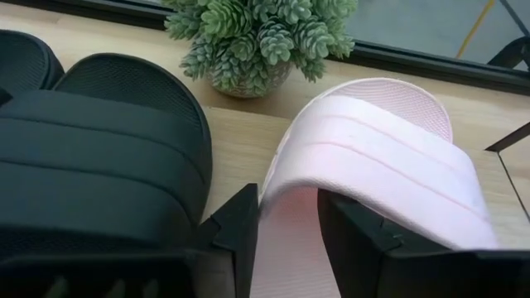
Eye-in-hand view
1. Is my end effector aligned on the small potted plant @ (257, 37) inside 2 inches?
no
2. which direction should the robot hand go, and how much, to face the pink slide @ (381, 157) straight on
right: 1.3 inches, then up: 0.7 inches
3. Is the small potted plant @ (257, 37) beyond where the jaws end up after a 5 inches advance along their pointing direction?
no
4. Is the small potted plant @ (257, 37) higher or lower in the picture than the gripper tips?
higher
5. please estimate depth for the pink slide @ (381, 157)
roughly 4.0 inches
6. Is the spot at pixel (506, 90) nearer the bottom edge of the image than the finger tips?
no
